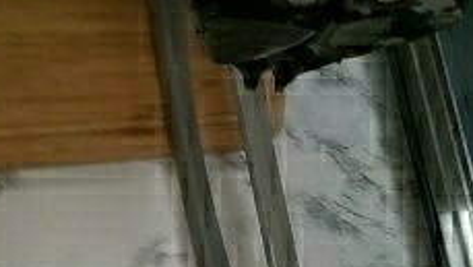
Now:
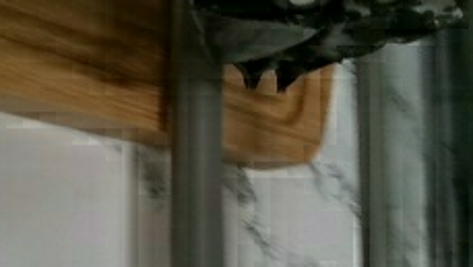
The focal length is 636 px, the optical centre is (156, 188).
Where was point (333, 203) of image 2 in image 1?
[313, 153]
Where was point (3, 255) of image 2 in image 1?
[112, 225]
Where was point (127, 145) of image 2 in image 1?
[163, 158]
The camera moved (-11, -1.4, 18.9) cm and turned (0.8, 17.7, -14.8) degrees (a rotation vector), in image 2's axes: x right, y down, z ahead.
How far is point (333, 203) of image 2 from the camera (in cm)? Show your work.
In image 1: (313, 153)
Lens distortion: small
Without the rotation = (313, 153) rotated by (-0.8, -17.7, 14.8) degrees = (118, 178)
Parallax in x = 118 - 333 = -215 px
Pixels from centre = 118 - 156 = -38 px
Depth = (focal length * move right - pixels from centre * move ahead) / parallax = (636 * (-11) - (-38) * 18.9) / (-215) = (-6996 - (-718.2)) / (-215) = -6277.8 / (-215) = 29.2 cm
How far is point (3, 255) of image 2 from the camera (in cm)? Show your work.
In image 1: (112, 225)
Lens distortion: small
Without the rotation = (112, 225) rotated by (-0.8, -17.7, 14.8) degrees = (-105, 197)
Parallax in x = -105 - 3 = -108 px
Pixels from centre = -105 - 156 = -261 px
Depth = (focal length * move right - pixels from centre * move ahead) / parallax = (636 * (-11) - (-261) * 18.9) / (-108) = (-6996 - (-4932.9)) / (-108) = -2063.1 / (-108) = 19.1 cm
